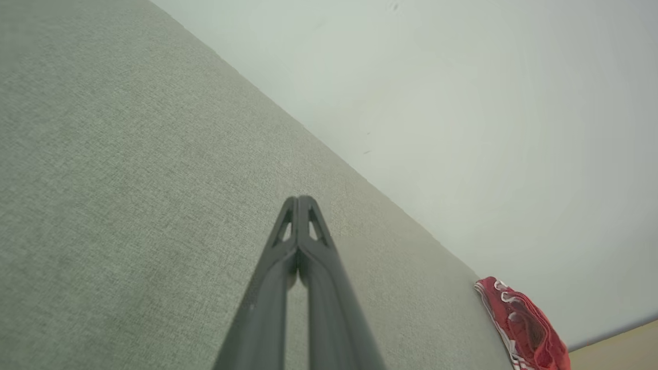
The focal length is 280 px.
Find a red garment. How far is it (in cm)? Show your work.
Position in the image: (536, 347)
Edge pixels: (504, 342), (548, 321)
Span in the image = sqrt((548 - 504)^2 + (342 - 321)^2) = 49 px
Physical span ≈ 8.0 cm
Distance from the camera = focal length * physical span / span in the image = 280 * 8.0 / 49 = 45.7 cm
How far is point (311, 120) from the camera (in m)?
0.647
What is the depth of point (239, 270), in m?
0.213
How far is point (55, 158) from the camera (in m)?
0.174
